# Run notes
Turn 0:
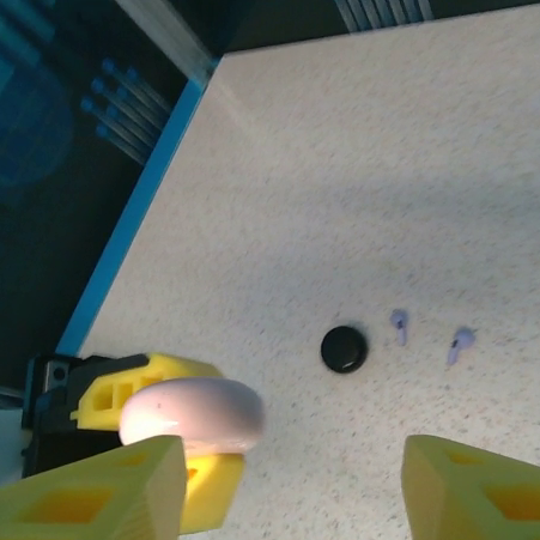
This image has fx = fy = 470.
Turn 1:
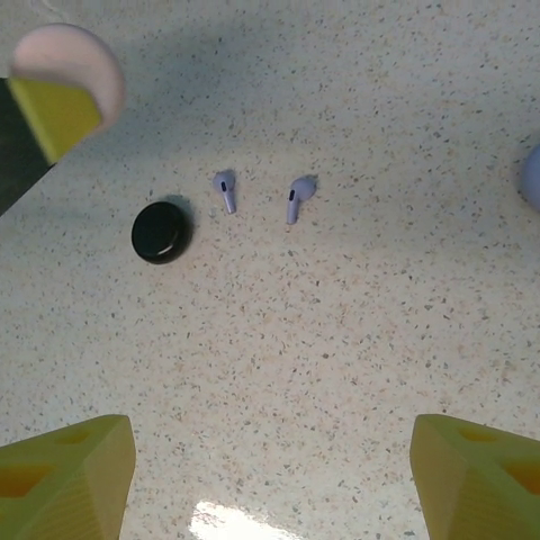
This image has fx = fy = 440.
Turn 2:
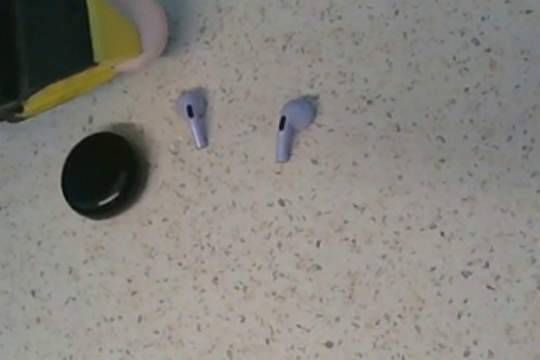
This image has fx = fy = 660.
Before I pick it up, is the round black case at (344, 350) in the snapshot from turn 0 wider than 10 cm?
no
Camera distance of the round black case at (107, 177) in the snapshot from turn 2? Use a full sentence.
Looking through the camera, the round black case at (107, 177) in the snapshot from turn 2 is about 35.3 cm away.
